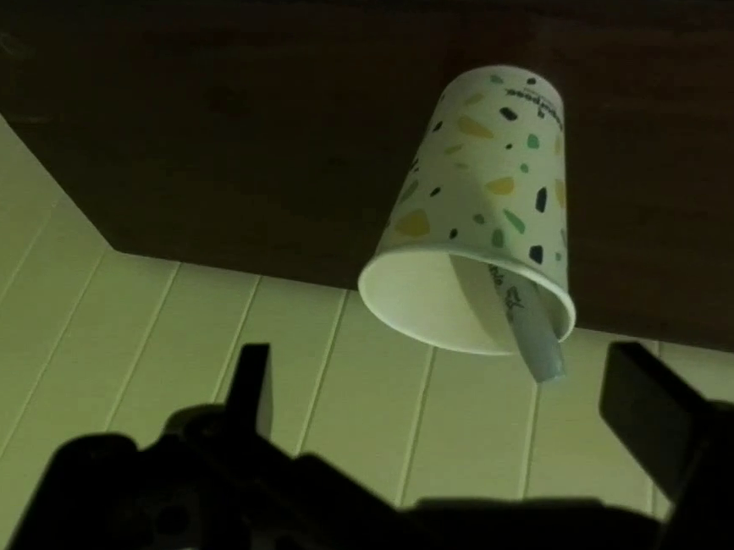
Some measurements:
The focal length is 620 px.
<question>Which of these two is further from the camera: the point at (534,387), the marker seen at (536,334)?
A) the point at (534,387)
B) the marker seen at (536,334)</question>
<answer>A) the point at (534,387)</answer>
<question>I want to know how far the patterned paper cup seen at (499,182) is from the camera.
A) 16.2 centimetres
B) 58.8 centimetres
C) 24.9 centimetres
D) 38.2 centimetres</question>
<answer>C) 24.9 centimetres</answer>
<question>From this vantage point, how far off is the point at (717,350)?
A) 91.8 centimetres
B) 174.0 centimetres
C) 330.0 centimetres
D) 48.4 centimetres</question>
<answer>D) 48.4 centimetres</answer>
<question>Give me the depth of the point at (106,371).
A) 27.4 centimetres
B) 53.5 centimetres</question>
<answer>B) 53.5 centimetres</answer>
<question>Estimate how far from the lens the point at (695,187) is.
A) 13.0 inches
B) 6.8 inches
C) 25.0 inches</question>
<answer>A) 13.0 inches</answer>
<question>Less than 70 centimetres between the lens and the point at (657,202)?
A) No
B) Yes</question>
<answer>B) Yes</answer>
